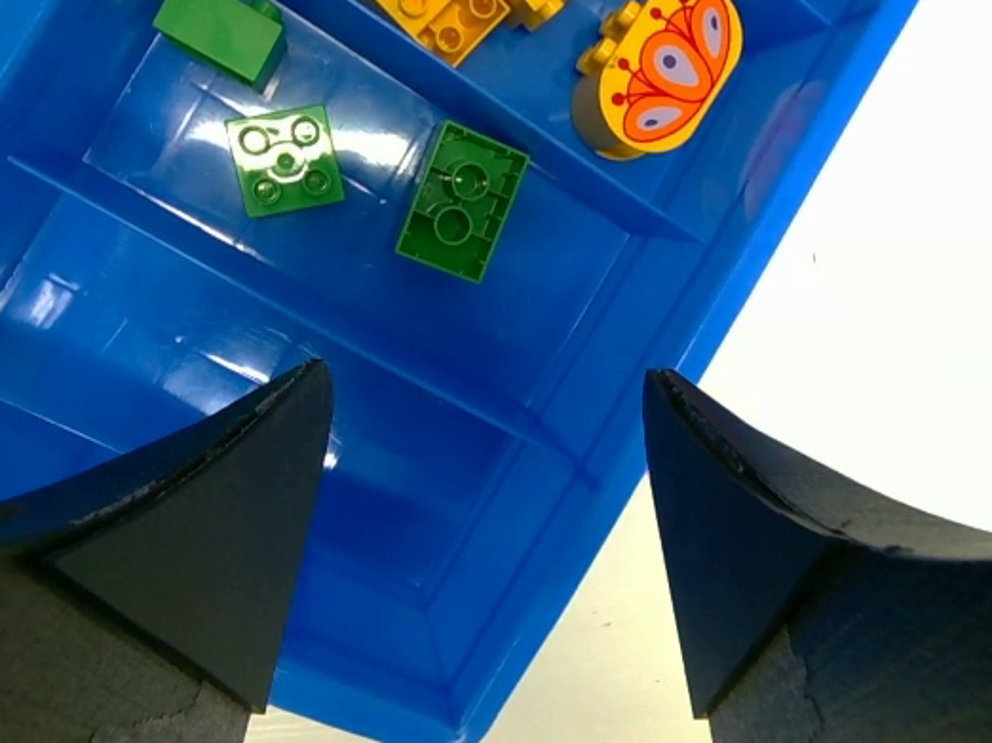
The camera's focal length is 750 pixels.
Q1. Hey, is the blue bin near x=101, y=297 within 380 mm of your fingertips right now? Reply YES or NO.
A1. YES.

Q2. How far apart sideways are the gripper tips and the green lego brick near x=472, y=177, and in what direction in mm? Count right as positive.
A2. -10

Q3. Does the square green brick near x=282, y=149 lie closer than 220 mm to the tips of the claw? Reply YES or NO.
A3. YES.

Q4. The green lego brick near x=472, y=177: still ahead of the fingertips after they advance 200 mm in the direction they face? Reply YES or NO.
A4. NO.

